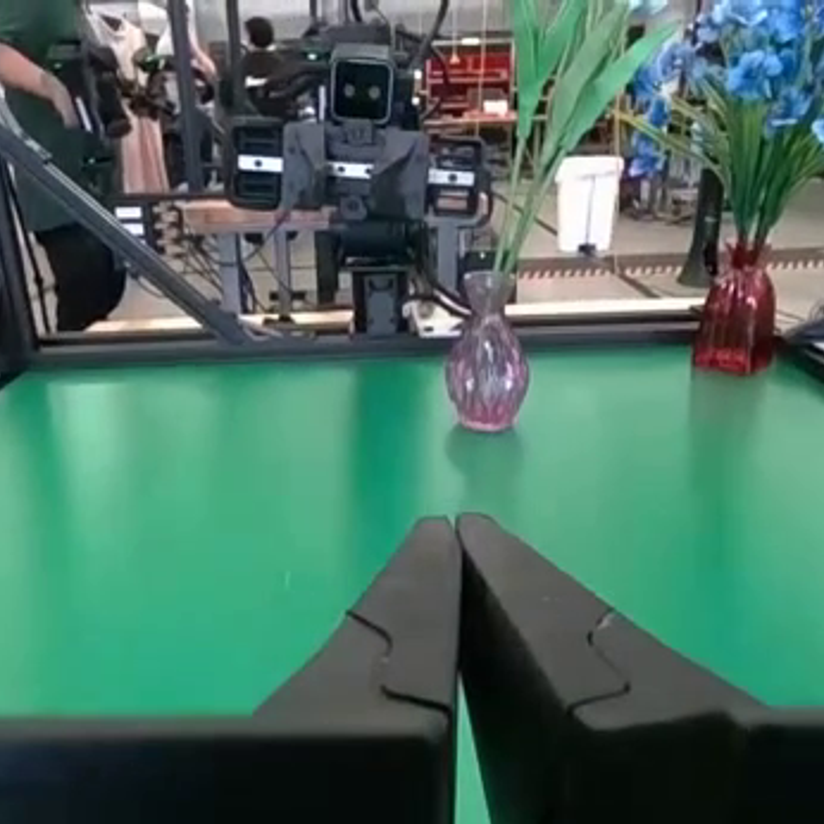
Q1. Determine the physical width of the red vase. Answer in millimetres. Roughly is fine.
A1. The breadth of the red vase is about 61 millimetres.

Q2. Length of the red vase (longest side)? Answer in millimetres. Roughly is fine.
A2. Judging from the image, the red vase is about 114 millimetres long.

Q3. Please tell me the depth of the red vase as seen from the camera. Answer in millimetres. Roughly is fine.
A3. The estimated depth of the red vase from the camera is 678 millimetres.

